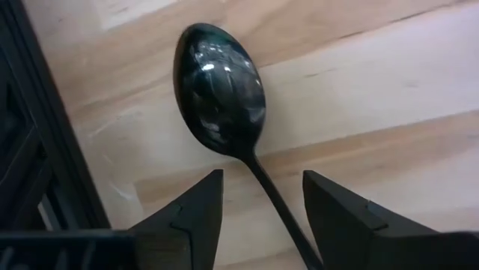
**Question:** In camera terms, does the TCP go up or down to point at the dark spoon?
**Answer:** Up.

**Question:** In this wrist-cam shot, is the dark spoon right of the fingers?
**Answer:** No.

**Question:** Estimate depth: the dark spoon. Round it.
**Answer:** Approx. 4 in.

